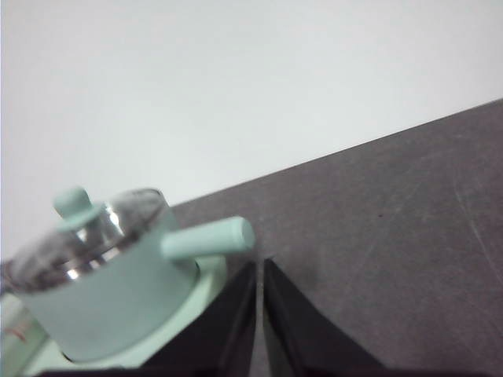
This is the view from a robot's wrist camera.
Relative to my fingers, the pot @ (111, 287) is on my left.
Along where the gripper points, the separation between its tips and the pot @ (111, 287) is 5.7 inches.
